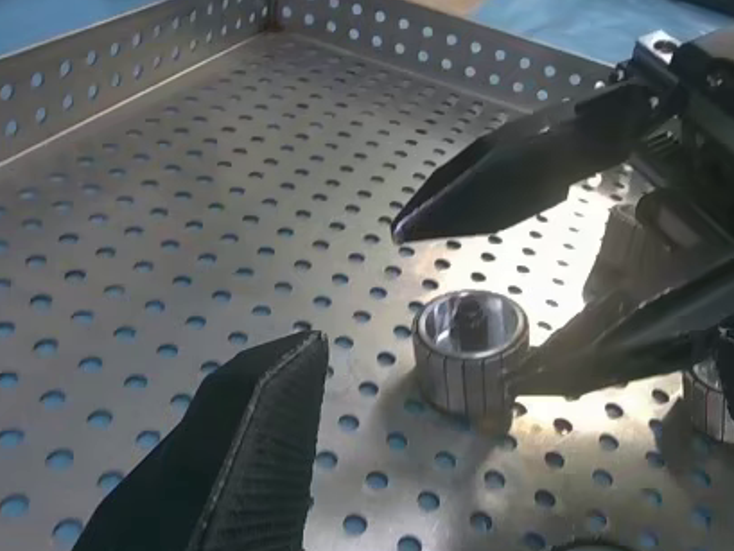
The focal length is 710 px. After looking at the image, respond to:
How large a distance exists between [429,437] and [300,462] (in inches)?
4.75

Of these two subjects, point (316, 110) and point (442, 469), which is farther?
point (316, 110)

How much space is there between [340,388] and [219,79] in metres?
0.222

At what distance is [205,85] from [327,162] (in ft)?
0.298

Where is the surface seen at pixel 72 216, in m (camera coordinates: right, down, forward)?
(-0.108, -0.022, 0.273)

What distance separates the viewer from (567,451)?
0.682 feet

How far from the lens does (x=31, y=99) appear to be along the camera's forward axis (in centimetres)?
29.6

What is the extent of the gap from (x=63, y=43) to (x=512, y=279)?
20.5cm

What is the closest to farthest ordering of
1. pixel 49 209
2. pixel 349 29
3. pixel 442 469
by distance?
pixel 442 469, pixel 49 209, pixel 349 29

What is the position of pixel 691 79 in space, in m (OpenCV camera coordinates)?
(0.076, -0.046, 0.158)

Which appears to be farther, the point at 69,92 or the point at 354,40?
the point at 354,40

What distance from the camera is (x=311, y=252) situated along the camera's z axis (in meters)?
0.273

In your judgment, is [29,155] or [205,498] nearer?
[205,498]

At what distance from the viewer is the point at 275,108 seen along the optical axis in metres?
0.360

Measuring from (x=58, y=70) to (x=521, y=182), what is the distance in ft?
0.717

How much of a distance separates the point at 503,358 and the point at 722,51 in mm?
98

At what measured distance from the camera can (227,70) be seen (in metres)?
0.389

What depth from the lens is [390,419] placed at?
211mm

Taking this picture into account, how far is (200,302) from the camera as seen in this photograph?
0.243 meters

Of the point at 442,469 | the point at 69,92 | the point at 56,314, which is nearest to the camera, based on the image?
the point at 442,469

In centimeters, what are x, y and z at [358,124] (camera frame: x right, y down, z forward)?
(-0.4, -7.6, 36.2)

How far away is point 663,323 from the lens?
0.132 metres

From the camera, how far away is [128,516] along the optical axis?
2.61 inches
